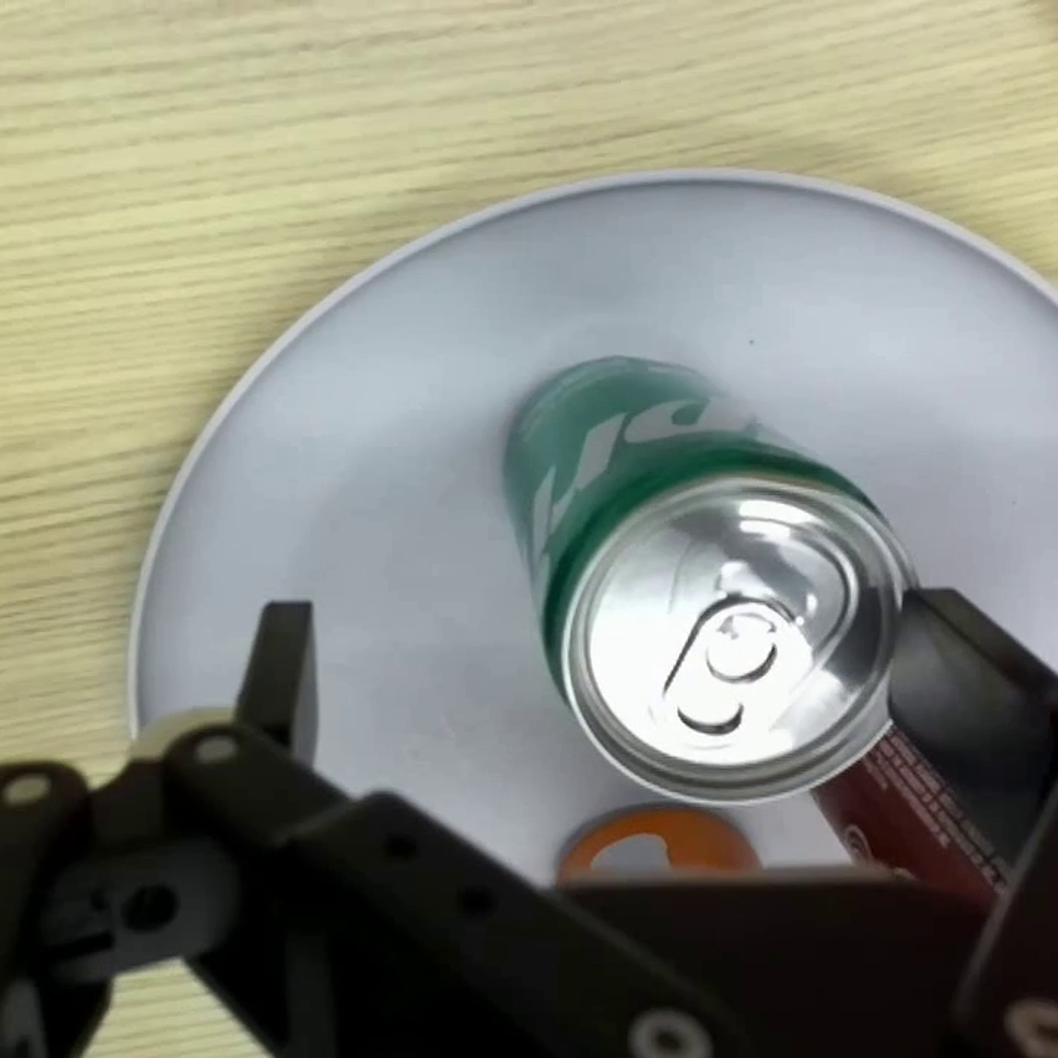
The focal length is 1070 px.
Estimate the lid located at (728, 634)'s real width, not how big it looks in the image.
Somewhere near 4.9 centimetres.
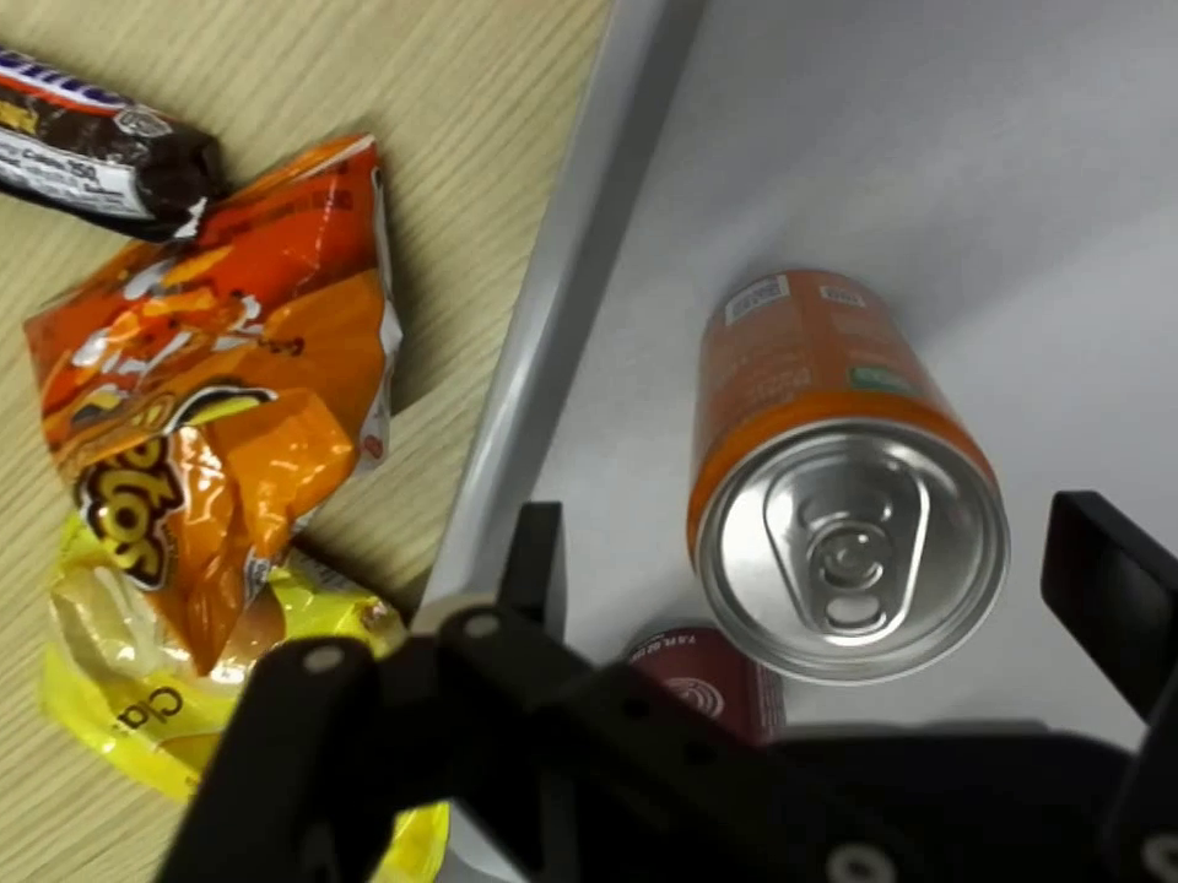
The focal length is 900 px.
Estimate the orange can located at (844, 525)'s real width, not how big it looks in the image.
Somewhere near 5.1 centimetres.
